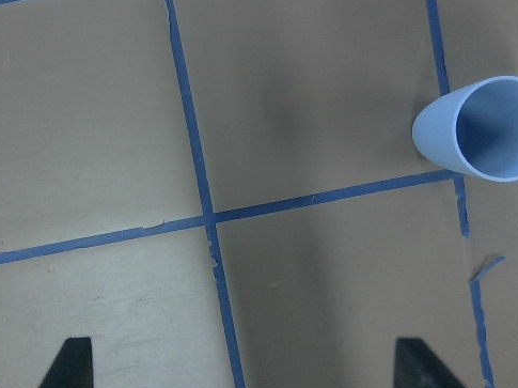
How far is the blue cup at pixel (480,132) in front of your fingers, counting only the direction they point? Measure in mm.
about 310 mm
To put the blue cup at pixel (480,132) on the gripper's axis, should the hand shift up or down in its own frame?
up
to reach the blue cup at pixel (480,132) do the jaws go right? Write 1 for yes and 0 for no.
1
